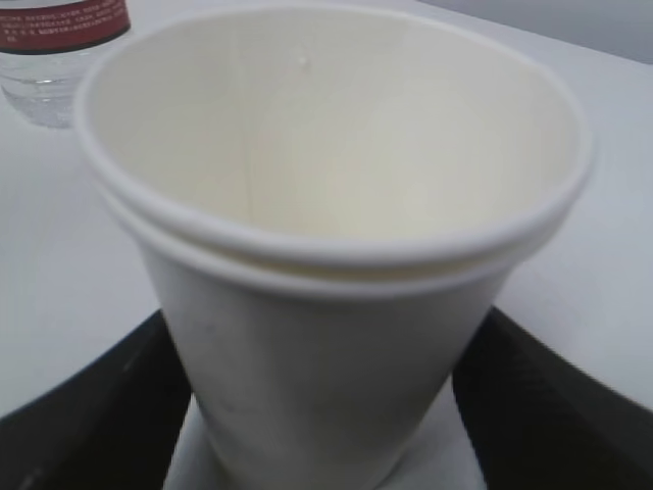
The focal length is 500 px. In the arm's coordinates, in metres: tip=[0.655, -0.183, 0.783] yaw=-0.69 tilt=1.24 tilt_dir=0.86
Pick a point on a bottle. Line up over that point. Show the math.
Bottle: pixel (51, 38)
Going straight down, the gripper lands at: (319, 379)
Error right in the image ≈ -0.110 m
Error up in the image ≈ 0.137 m
Image right, in the arm's axes = (cos(yaw), sin(yaw)) = (cos(-0.69), sin(-0.69)) = (0.771, -0.637)
Image up, in the arm's axes = (-sin(yaw), cos(yaw)) = (0.637, 0.771)
Move = error right × image right + error up × image up = -0.110 × (0.771, -0.637) + 0.137 × (0.637, 0.771) = (0.002, 0.176) m
Goal = tip + move = (0.655, -0.183) + (0.002, 0.176) = (0.657, -0.007) m
Length of the move = √(0.002² + 0.176²) = 0.176 m
Lined up before the move (within 0.02 m)? 0.176 ≥ 0.02, so no
